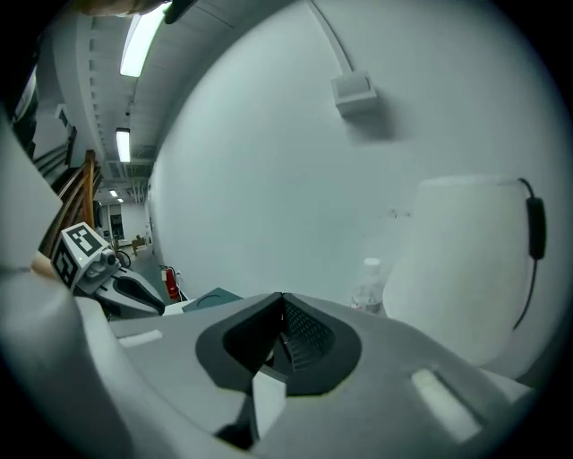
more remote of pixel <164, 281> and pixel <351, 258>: pixel <164, 281>
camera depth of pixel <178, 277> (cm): 131.5
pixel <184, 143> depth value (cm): 77.1
